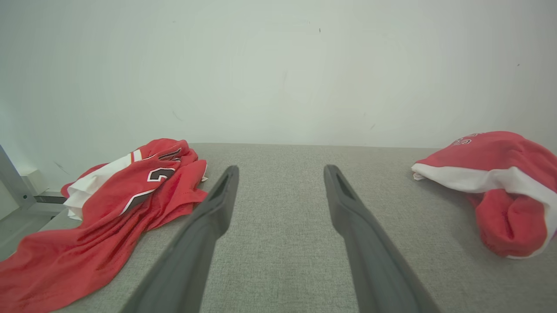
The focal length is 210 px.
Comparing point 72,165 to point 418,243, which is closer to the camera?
point 418,243

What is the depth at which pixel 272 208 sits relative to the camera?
286 mm

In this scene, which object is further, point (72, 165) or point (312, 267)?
point (72, 165)

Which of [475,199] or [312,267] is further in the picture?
[475,199]

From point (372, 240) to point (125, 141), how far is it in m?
0.82

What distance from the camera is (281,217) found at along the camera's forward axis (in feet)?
0.89

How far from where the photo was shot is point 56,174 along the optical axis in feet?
2.44

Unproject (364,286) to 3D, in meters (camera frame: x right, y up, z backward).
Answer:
(0.026, -0.037, -0.063)

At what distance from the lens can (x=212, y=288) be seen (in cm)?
19.8

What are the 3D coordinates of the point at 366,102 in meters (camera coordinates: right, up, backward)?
(0.252, 0.188, -0.614)

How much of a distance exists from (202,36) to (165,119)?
0.27 m

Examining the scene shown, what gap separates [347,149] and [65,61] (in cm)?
82.3

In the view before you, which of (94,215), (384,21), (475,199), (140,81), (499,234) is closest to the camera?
(499,234)

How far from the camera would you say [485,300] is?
7.32 inches

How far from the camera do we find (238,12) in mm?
518

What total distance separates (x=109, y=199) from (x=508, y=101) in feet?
3.22

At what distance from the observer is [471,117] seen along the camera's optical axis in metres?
0.62

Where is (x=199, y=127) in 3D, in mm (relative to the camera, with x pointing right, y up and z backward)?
(-253, 124, -656)

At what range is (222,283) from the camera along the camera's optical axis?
7.99 inches

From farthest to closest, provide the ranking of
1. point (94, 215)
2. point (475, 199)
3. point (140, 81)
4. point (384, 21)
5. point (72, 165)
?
1. point (72, 165)
2. point (140, 81)
3. point (384, 21)
4. point (475, 199)
5. point (94, 215)

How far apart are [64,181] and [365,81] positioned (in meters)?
1.11

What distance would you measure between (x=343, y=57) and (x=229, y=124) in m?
0.37

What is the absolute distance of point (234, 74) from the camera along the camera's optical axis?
23.00 inches
